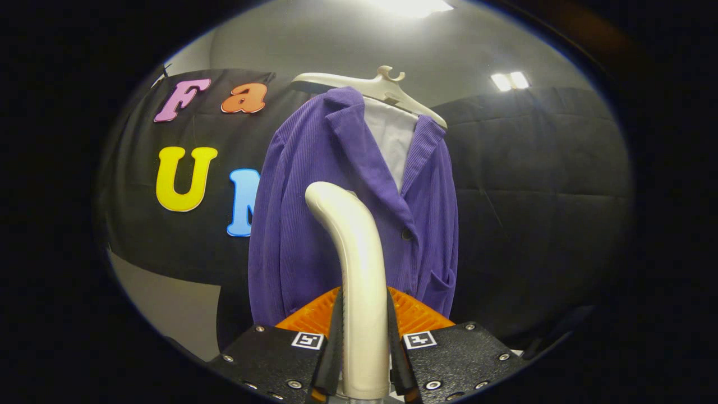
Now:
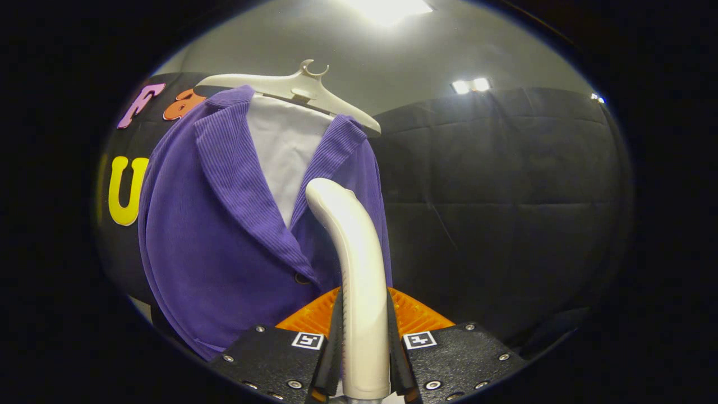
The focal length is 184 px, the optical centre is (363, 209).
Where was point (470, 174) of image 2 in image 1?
[516, 166]
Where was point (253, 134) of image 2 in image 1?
[370, 128]
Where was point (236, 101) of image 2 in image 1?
[356, 101]
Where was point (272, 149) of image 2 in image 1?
[383, 140]
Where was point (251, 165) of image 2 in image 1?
[375, 153]
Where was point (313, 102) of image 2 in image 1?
[400, 104]
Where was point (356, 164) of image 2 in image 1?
[439, 154]
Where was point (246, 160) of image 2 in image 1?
[372, 148]
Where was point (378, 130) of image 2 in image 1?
[445, 126]
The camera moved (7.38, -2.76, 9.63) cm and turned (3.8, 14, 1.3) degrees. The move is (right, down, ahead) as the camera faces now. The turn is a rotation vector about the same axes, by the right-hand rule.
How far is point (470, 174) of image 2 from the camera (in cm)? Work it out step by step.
Match in image 1: (516, 166)
Lens distortion: too large to triangulate
Depth ≈ 57.5 cm
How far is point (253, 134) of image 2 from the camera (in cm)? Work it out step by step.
Match in image 1: (370, 128)
Lens distortion: too large to triangulate
Depth ≈ 18.3 cm
